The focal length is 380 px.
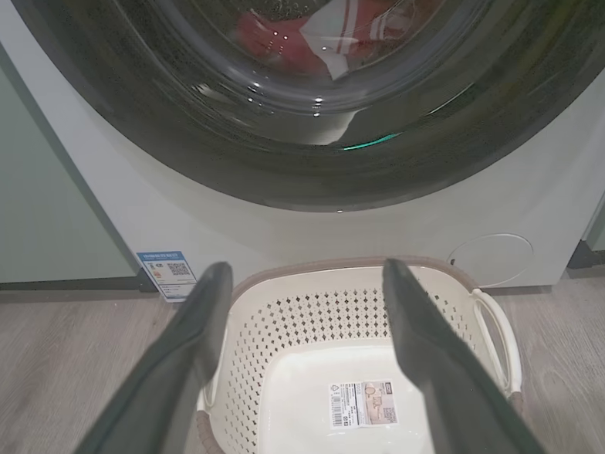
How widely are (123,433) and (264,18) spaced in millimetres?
457

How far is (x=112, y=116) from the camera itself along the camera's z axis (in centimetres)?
37.6

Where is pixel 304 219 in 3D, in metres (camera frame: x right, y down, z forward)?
(0.003, -0.009, 0.490)

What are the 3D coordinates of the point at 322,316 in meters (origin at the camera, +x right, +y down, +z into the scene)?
(0.029, 0.127, 0.532)

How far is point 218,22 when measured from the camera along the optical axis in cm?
43.4

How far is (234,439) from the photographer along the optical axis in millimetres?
408

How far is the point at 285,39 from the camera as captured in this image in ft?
1.431

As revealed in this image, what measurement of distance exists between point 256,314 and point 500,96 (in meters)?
0.372

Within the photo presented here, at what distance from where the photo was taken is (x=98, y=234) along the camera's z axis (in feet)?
1.833

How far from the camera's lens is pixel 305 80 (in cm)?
43.5

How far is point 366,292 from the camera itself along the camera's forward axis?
0.505 metres

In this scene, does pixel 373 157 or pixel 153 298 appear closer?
pixel 373 157

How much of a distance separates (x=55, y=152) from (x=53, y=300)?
0.420 metres

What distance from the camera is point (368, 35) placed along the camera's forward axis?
0.433m

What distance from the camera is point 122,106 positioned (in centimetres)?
36.8

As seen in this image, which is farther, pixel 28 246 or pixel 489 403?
pixel 28 246

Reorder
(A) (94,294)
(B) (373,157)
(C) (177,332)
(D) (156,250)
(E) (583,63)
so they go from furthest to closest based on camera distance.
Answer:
1. (A) (94,294)
2. (D) (156,250)
3. (B) (373,157)
4. (E) (583,63)
5. (C) (177,332)

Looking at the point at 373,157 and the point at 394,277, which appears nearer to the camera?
the point at 394,277

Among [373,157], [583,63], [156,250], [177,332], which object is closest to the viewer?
[177,332]

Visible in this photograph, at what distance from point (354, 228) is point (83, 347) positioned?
51.8cm

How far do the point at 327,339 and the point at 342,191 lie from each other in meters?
0.252

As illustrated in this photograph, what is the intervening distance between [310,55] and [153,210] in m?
0.272

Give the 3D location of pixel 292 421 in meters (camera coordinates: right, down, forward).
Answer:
(-0.014, 0.259, 0.487)
